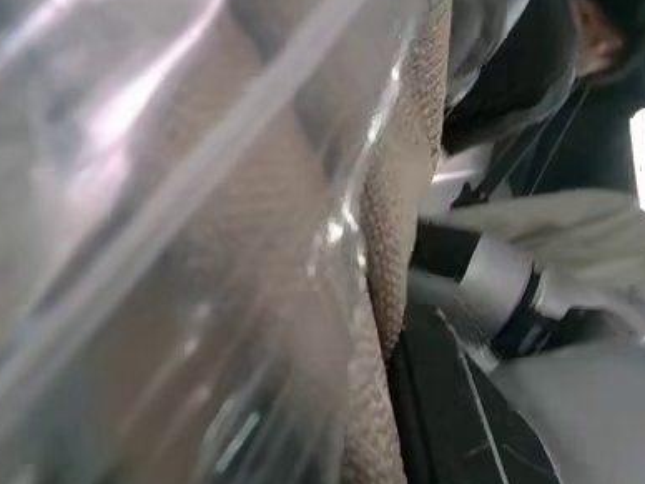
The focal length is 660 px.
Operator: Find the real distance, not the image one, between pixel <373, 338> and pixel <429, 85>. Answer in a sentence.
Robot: distance from pixel <373, 338> to pixel <429, 85> is roughly 3.7 cm
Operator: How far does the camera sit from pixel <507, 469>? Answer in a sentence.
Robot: The distance between the camera and pixel <507, 469> comes out to 6.2 cm.
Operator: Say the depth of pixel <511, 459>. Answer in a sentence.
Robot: Judging by eye, pixel <511, 459> is 6.3 cm from the camera.
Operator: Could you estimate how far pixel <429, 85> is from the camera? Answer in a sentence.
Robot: The depth at pixel <429, 85> is 8.7 cm.
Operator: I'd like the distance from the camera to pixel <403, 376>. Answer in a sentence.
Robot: Judging by eye, pixel <403, 376> is 7.1 cm from the camera.
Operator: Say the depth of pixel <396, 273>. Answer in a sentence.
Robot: Pixel <396, 273> lies at roughly 7.3 cm from the camera.
